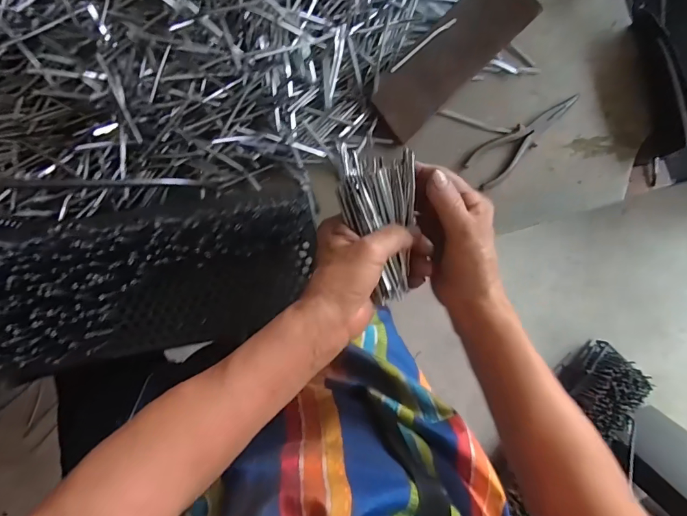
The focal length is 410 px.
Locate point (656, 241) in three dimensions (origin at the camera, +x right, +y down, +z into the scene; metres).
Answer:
(0.867, -0.048, 1.133)

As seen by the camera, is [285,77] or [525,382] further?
[285,77]

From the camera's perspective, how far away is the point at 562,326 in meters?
1.037

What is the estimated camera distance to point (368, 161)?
0.515 metres

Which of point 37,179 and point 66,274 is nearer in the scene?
point 66,274

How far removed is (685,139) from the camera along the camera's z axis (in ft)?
1.641

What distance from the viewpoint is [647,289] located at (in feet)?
3.717

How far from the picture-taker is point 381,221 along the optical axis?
34.3 centimetres

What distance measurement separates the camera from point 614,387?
0.927 metres

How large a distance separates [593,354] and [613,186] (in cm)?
61.0

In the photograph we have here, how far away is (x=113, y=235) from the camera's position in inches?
14.98

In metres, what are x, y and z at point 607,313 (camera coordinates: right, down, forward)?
(0.659, 0.135, 1.032)

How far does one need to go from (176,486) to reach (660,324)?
1.186 meters

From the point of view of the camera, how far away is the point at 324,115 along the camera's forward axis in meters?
0.510

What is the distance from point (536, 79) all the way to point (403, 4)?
0.668 feet

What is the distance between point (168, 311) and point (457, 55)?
460 mm

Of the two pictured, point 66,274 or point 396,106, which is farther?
point 396,106

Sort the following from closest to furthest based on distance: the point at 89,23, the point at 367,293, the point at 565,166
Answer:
the point at 367,293 → the point at 89,23 → the point at 565,166

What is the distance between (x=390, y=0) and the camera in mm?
507

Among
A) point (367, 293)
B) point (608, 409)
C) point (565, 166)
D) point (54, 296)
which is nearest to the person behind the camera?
point (367, 293)

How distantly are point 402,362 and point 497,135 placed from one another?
12.52 inches

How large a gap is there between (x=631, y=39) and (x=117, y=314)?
0.721 metres

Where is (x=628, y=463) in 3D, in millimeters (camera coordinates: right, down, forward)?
(600, 430, 884)
